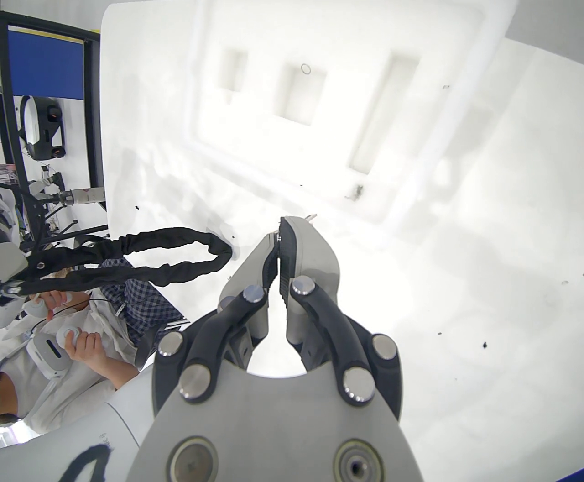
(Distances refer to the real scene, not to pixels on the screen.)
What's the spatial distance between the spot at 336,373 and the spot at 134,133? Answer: Roughly 55.5 centimeters in a straight line.
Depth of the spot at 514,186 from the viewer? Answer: About 16.4 centimeters from the camera.
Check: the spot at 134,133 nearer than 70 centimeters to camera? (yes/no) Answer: Yes.
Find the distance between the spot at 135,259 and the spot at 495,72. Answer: approx 76.5 centimeters
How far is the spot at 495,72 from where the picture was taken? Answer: Its depth is about 15.0 centimeters.
